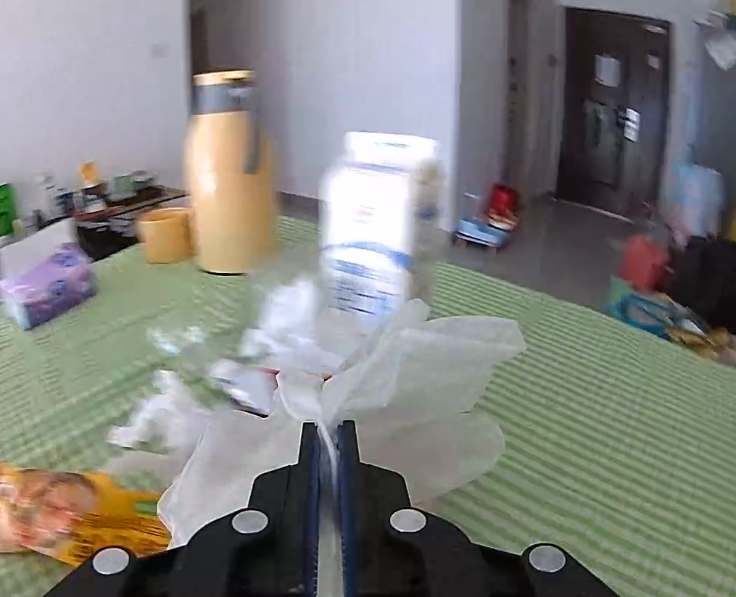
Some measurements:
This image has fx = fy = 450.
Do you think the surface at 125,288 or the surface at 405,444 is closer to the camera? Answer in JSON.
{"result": "surface at 405,444"}
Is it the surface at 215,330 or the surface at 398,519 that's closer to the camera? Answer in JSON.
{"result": "surface at 398,519"}
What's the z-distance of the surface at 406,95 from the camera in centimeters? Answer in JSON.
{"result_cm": 283.6}
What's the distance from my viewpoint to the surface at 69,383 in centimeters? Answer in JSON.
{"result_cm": 40.1}
